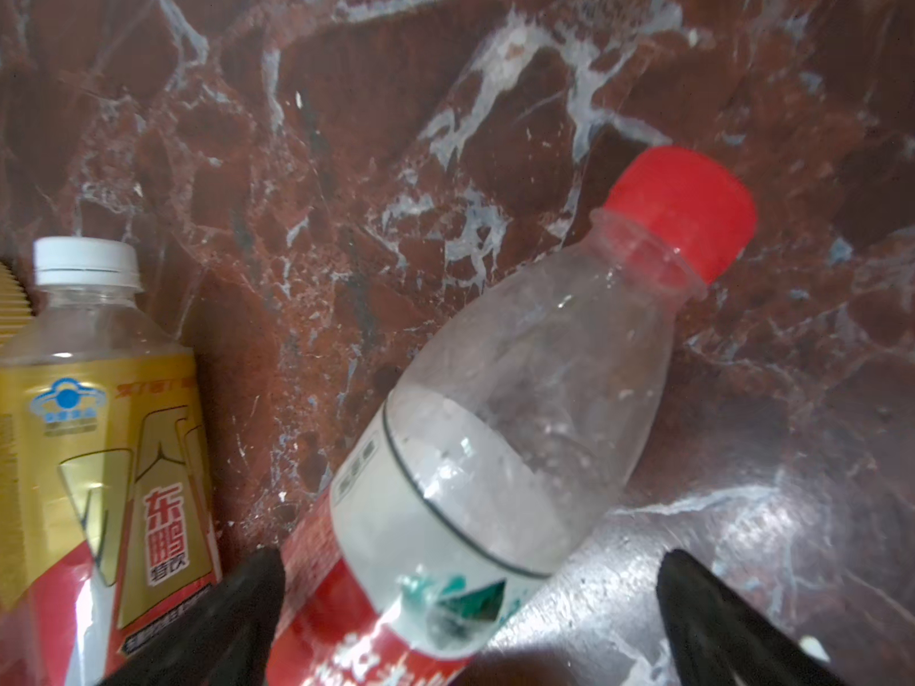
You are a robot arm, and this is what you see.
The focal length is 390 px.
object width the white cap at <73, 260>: 1.7 centimetres
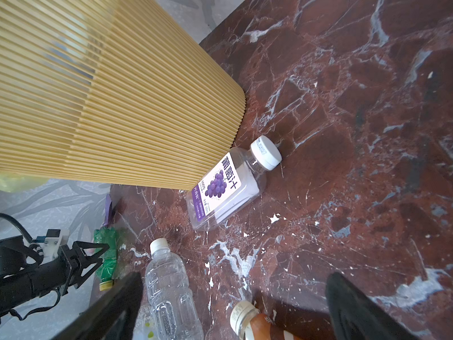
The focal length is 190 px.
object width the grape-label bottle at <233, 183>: 6.9 centimetres
